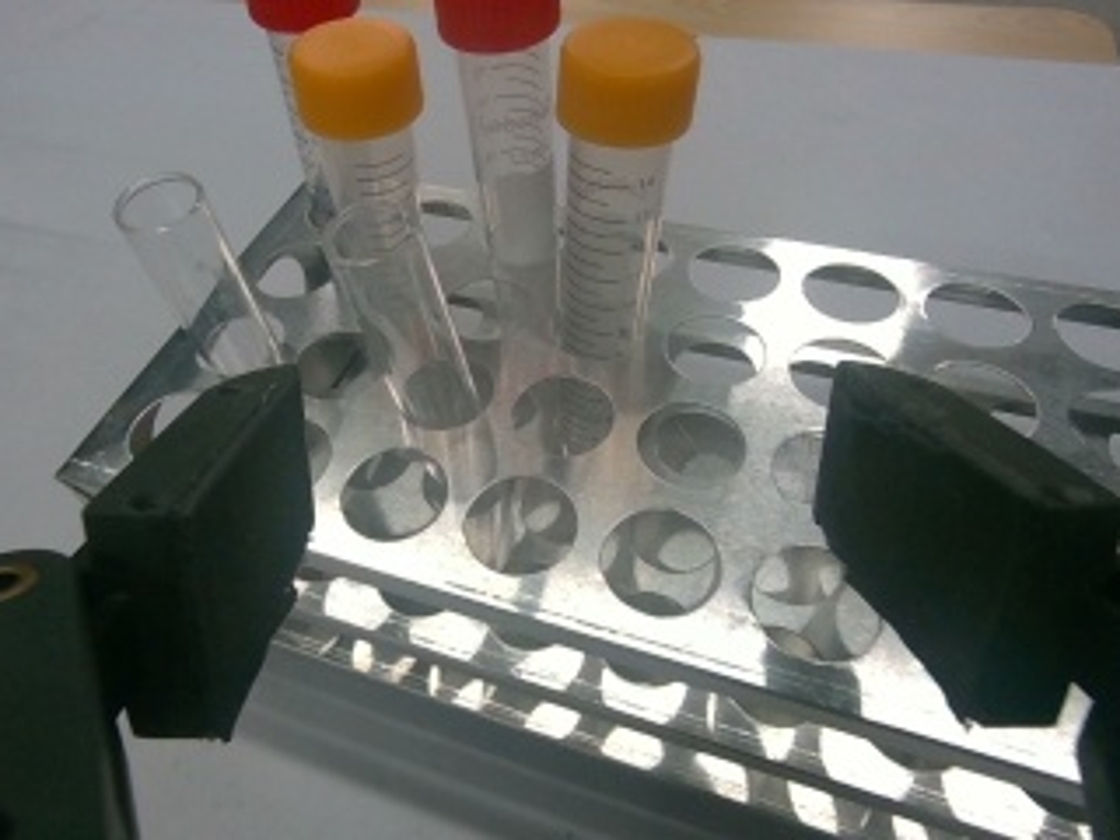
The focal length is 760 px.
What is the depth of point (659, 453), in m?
0.135
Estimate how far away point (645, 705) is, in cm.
11.7
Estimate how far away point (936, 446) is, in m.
0.078
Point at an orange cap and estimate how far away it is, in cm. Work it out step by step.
Pixel: (631, 61)
Edge pixels: (561, 82), (694, 82)
Size in the image = 694 - 561 = 133 px
True size ~ 1.9 cm
Distance = focal length * true size / size in the image = 760 * 1.9 / 133 = 10.9 cm
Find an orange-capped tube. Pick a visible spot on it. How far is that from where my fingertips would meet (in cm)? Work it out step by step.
Where the fingertips would meet: pixel (570, 464), depth ~ 11.2 cm
Orange-capped tube: pixel (355, 61), depth ~ 11.8 cm
Forward = object depth - fingertip depth = 11.8 - 11.2 = 0.6 cm
Right of the fingertips ~ -3.3 cm
Down from the fingertips ~ -6.2 cm
Total distance = sqrt(forward**2 + right**2 + down**2) = sqrt(0.6**2 + (-3.3)**2 + (-6.2)**2) = 7.0 cm
